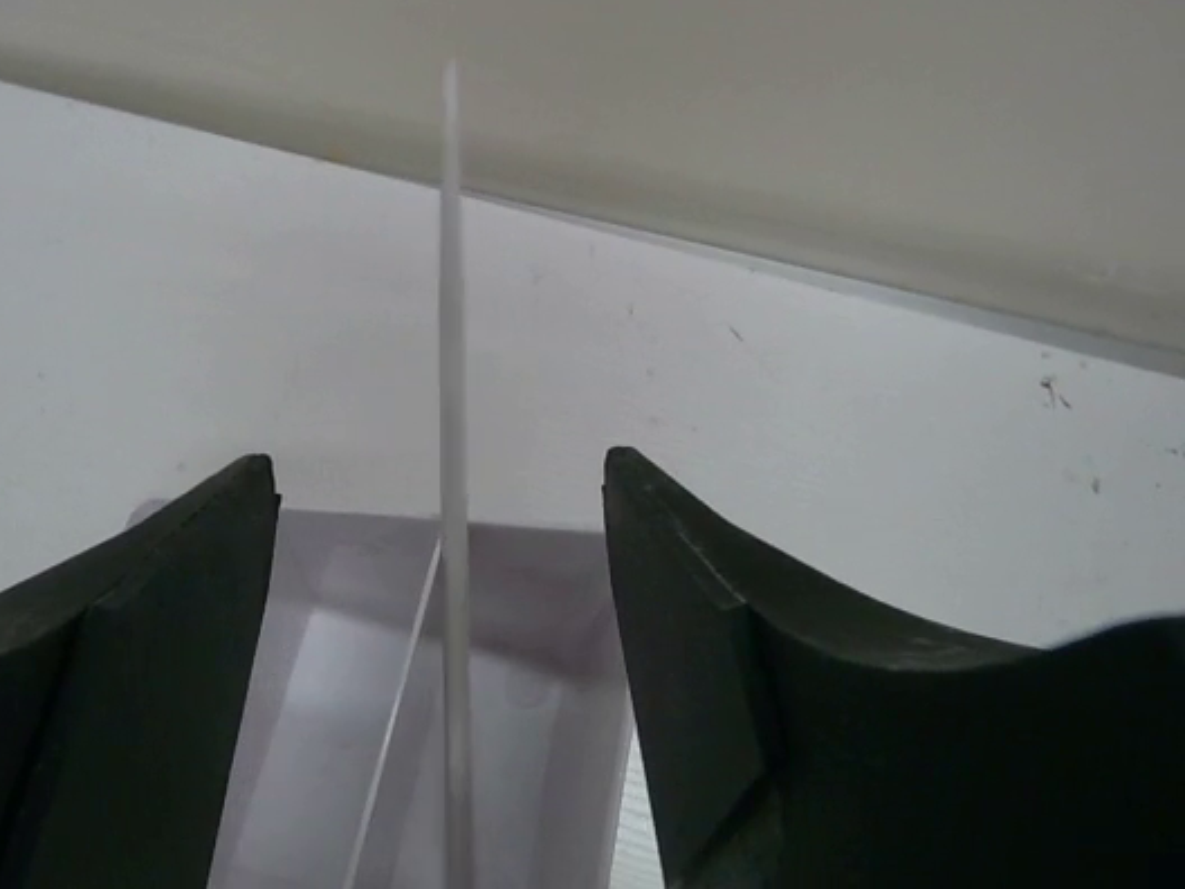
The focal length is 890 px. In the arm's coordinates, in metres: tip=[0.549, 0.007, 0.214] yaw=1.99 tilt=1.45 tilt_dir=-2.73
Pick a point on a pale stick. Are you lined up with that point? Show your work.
Pale stick: pixel (449, 376)
Spot straight below the gripper: (444, 703)
Offset right in the image ≈ 0.001 m
Offset up in the image ≈ 0.129 m
Image right, in the arm's axes = (cos(yaw), sin(yaw)) = (cos(1.99), sin(1.99)) = (-0.407, 0.913)
Image up, in the arm's axes = (-sin(yaw), cos(yaw)) = (-0.913, -0.407)
Move = offset right × image right + offset up × image up = 0.001 × (-0.407, 0.913) + 0.129 × (-0.913, -0.407) = (-0.118, -0.052) m
New position = tip + move = (0.549, 0.007) + (-0.118, -0.052) = (0.431, -0.045) m
Length of the move = √((-0.118)² + (-0.052)²) = 0.129 m
Lined up (within 0.02 m)? 0.129 ≥ 0.02, so no
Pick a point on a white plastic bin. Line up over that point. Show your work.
White plastic bin: pixel (535, 665)
Spot straight below the gripper: (444, 703)
Offset right in the image ≈ 0.032 m
Offset up in the image ≈ 0.012 m
Image right, in the arm's axes = (cos(yaw), sin(yaw)) = (cos(1.99), sin(1.99)) = (-0.407, 0.913)
Image up, in the arm's axes = (-sin(yaw), cos(yaw)) = (-0.913, -0.407)
Move = offset right × image right + offset up × image up = 0.032 × (-0.407, 0.913) + 0.012 × (-0.913, -0.407) = (-0.024, 0.024) m
New position = tip + move = (0.549, 0.007) + (-0.024, 0.024) = (0.525, 0.031) m
Length of the move = √((-0.024)² + 0.024²) = 0.034 m
Lined up before moving (within 0.02 m)? 0.034 ≥ 0.02, so no
